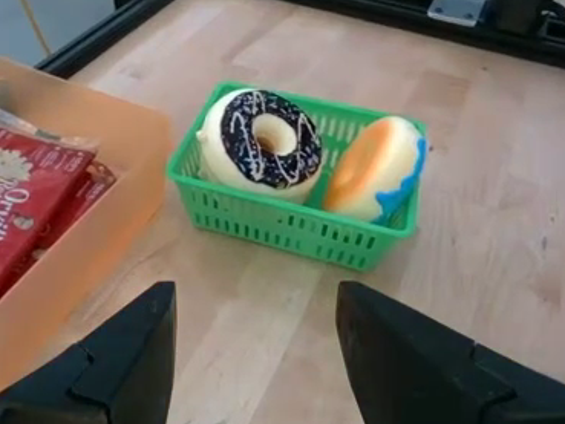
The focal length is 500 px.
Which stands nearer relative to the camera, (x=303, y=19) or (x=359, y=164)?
(x=359, y=164)

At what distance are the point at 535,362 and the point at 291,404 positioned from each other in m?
0.146

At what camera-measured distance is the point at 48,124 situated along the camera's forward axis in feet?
1.206

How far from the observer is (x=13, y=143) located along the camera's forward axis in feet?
1.147

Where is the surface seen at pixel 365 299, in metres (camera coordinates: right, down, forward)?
(0.015, 0.017, 0.098)

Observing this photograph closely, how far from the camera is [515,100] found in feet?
1.626

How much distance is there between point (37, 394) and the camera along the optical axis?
0.057 meters

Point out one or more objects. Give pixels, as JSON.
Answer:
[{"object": "chocolate-iced ring doughnut", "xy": [259, 138]}]

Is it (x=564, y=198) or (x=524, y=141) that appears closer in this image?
(x=564, y=198)

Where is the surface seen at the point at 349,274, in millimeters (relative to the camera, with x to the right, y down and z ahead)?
(43, 41, 337)

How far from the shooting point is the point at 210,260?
0.332 meters

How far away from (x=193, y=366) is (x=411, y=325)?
21.9cm

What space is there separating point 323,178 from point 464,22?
0.949 feet

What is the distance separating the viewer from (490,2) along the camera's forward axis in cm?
56.2

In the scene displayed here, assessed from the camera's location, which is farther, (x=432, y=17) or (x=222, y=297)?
(x=432, y=17)

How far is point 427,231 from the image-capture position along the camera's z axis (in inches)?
14.59

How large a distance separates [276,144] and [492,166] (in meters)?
0.205

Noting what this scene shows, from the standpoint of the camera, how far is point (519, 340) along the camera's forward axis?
319mm
